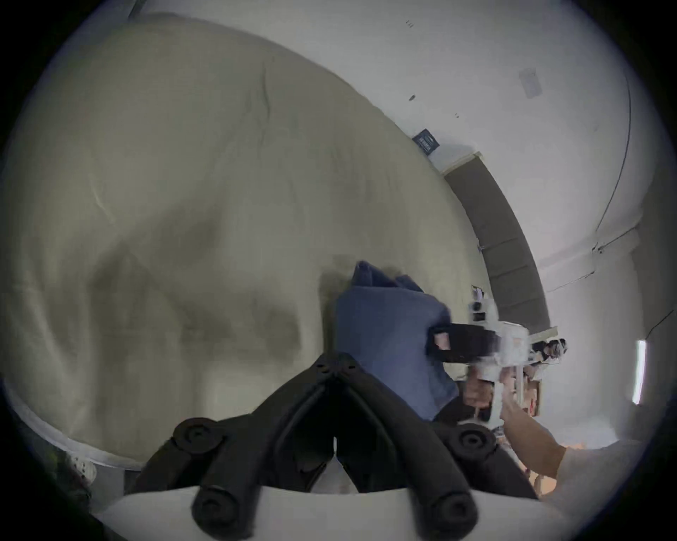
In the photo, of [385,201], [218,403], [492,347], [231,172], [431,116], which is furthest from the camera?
[431,116]

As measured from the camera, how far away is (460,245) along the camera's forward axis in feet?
2.160

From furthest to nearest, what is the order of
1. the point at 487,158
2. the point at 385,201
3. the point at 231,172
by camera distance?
the point at 487,158
the point at 385,201
the point at 231,172

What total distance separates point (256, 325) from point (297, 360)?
0.042 meters

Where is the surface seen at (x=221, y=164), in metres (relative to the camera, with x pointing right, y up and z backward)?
(-0.107, 0.097, -0.145)

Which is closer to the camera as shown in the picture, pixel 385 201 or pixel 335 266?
pixel 335 266

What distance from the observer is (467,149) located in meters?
1.008

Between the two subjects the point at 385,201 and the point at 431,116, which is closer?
the point at 385,201

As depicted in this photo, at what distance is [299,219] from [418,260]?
0.799 feet

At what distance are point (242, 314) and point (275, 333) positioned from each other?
1.12 inches

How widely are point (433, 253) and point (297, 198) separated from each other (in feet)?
1.115

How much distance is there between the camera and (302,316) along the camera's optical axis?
158 mm

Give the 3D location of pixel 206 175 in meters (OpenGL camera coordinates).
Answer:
(-0.112, 0.081, -0.133)

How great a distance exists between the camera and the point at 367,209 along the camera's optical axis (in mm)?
279

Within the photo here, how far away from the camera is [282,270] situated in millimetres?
158

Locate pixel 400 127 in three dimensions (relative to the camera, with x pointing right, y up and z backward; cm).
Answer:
(35.1, 82.8, -92.5)

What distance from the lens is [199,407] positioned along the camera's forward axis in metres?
0.085

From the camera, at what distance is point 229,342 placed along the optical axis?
11.4 centimetres

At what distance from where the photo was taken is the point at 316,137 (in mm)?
260

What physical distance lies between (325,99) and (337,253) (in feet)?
1.362

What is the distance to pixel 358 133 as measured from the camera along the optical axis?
1.269ft

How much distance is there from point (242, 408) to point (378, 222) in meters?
0.275
